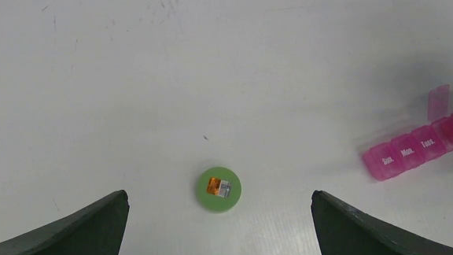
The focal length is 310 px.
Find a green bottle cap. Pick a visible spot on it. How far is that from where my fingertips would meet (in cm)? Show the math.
Where the fingertips would meet: at (219, 197), depth: about 14.9 cm
Green bottle cap: at (218, 185), depth: about 33.3 cm
Forward = object depth - fingertip depth = 33.3 - 14.9 = 18.4 cm
Right of the fingertips: about -0.3 cm
Down from the fingertips: about 0.8 cm
Straight-line distance = sqrt(forward^2 + right^2 + down^2) = sqrt(18.4^2 + (-0.3)^2 + 0.8^2) = 18.4 cm
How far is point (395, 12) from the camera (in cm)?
42.9
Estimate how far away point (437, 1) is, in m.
0.437
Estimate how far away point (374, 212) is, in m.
0.346
